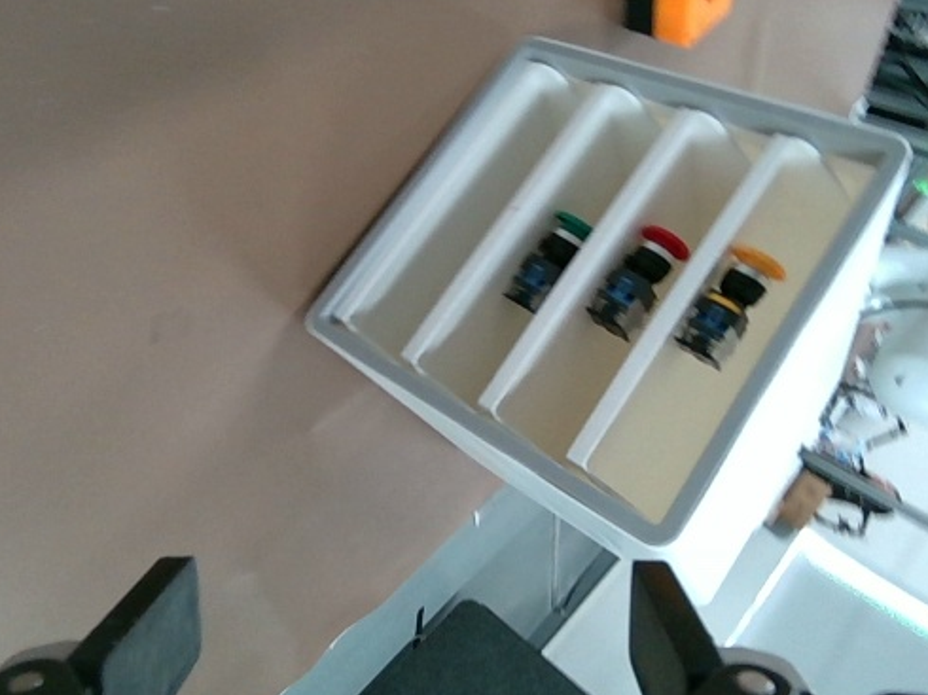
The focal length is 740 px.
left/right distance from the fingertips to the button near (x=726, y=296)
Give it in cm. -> right: 18.1 cm
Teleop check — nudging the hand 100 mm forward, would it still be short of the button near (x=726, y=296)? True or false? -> true
